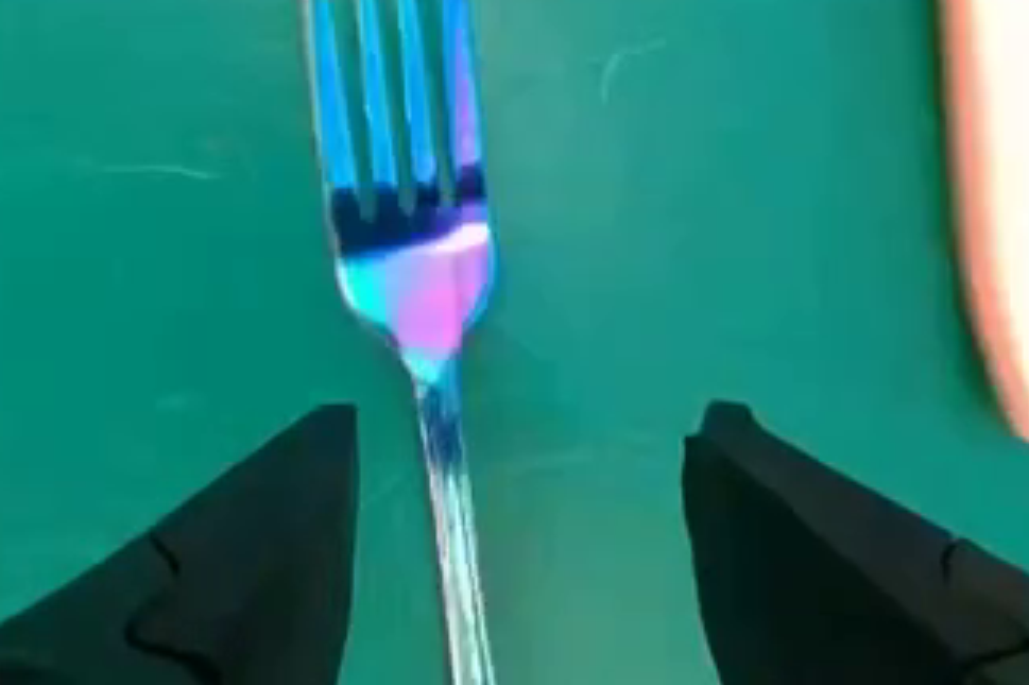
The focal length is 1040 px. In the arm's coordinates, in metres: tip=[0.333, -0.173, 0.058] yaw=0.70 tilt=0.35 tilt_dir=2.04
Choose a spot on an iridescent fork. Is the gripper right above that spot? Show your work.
Iridescent fork: pixel (415, 272)
Going straight down, the gripper lands at: (458, 387)
Error right in the picture ≈ -0.007 m
Error up in the picture ≈ 0.018 m
Picture right, in the arm's axes = (cos(yaw), sin(yaw)) = (cos(0.70), sin(0.70)) = (0.765, 0.644)
Picture up, in the arm's axes = (-sin(yaw), cos(yaw)) = (-0.644, 0.765)
Move = error right × picture right + error up × picture up = -0.007 × (0.765, 0.644) + 0.018 × (-0.644, 0.765) = (-0.017, 0.009) m
New position = tip + move = (0.333, -0.173) + (-0.017, 0.009) = (0.316, -0.164) m
Length of the move = √((-0.017)² + 0.009²) = 0.019 m
Lined up (within 0.02 m)? 0.019 < 0.02, so yes
